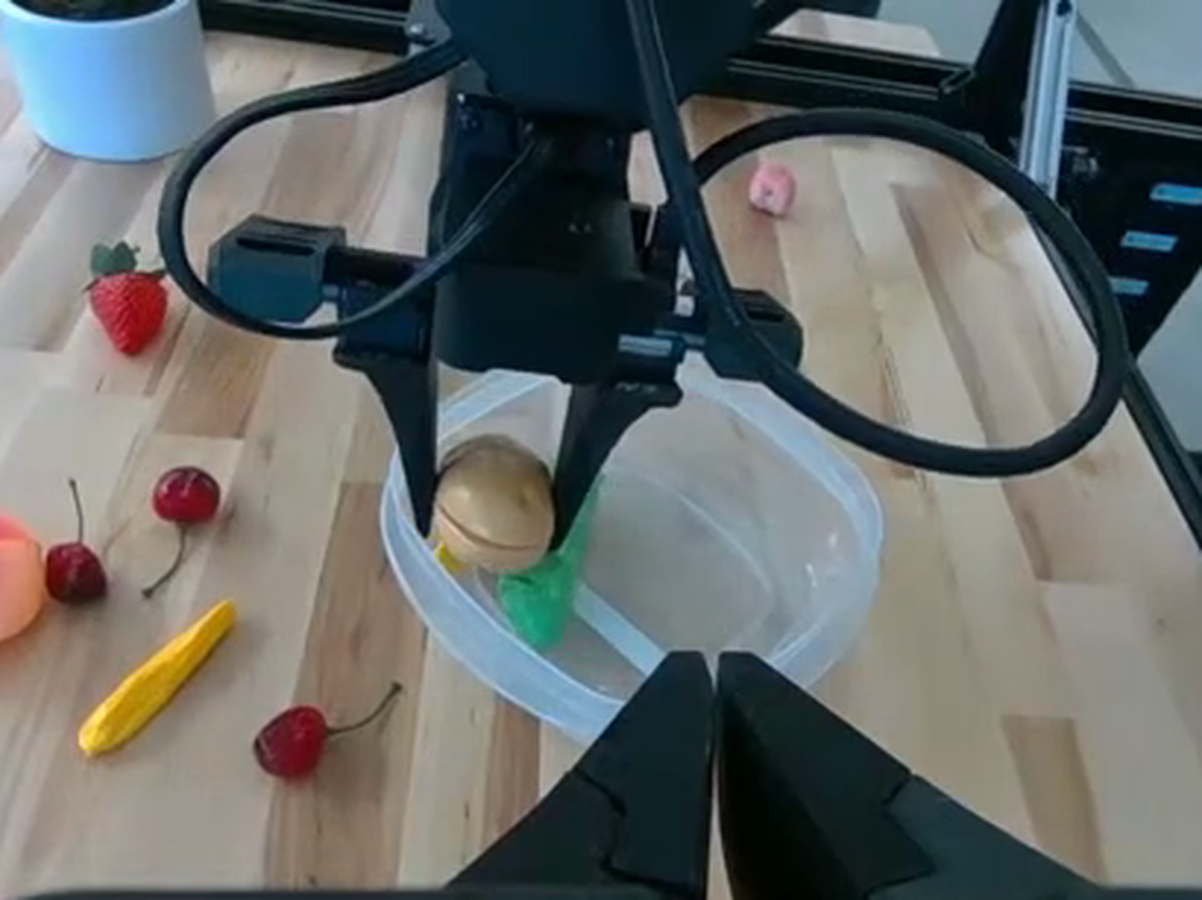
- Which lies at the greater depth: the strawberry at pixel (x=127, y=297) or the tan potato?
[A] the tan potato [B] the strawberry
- [B]
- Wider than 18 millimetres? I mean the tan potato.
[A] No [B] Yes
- [B]
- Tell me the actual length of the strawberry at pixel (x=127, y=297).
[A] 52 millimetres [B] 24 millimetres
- [A]
